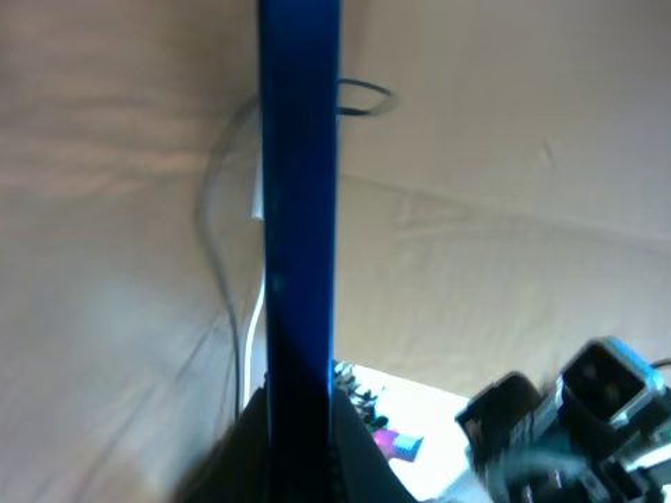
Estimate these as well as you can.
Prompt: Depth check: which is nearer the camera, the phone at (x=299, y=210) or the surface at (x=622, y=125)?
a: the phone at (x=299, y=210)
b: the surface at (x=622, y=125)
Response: a

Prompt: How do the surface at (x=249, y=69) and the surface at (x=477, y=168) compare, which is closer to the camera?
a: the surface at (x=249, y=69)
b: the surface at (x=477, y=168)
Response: a

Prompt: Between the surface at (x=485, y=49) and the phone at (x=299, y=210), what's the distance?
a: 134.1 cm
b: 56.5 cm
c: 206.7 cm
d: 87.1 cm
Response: d

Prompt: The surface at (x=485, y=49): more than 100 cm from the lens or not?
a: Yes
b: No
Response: b

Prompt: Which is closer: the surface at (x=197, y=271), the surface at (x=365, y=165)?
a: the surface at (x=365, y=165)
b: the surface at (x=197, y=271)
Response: b

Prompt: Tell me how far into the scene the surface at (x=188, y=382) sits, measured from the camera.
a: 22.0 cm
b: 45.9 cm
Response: b

